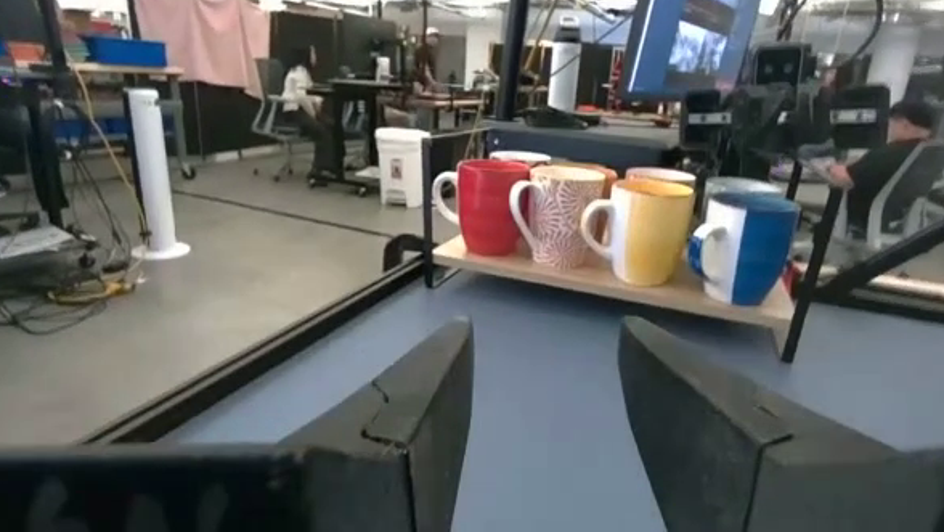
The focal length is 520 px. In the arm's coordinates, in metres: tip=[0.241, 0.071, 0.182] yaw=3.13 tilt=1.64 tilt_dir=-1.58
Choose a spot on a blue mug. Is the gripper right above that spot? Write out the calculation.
Blue mug: pixel (740, 243)
Going straight down, the gripper lands: below the picture
Gap right in the picture ≈ 0.223 m
Gap up in the picture ≈ 0.378 m
Picture right, in the arm's axes = (cos(yaw), sin(yaw)) = (cos(3.13), sin(3.13)) = (-1.000, 0.012)
Picture up, in the arm's axes = (-sin(yaw), cos(yaw)) = (-0.012, -1.000)
Move = gap right × picture right + gap up × picture up = 0.223 × (-1.000, 0.012) + 0.378 × (-0.012, -1.000) = (-0.228, -0.375) m
Goal = tip + move = (0.241, 0.071) + (-0.228, -0.375) = (0.013, -0.304) m
Distance to move = √((-0.228)² + (-0.375)²) = 0.439 m
Lined up (within 0.02 m)? 0.439 ≥ 0.02, so no
